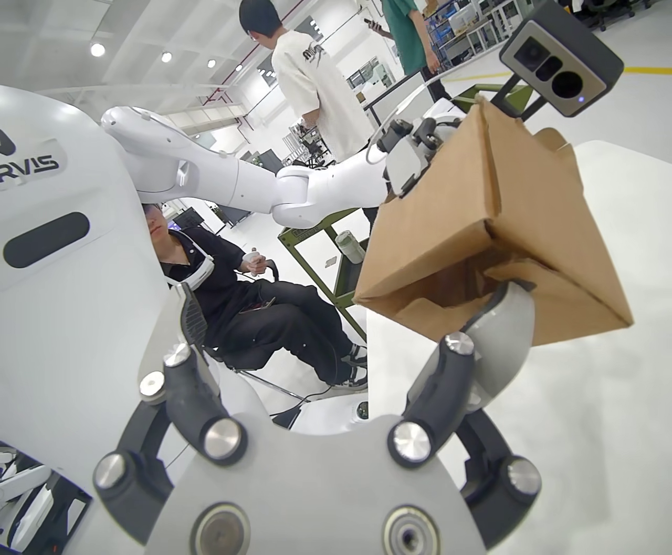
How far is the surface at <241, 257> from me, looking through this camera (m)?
1.134 metres

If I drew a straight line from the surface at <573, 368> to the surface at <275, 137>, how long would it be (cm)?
653.2 centimetres

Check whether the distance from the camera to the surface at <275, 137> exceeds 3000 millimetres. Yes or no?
Yes

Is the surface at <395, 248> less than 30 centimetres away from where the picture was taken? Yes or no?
Yes

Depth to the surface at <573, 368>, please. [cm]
27.7 centimetres

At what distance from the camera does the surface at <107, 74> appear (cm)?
386.2 centimetres

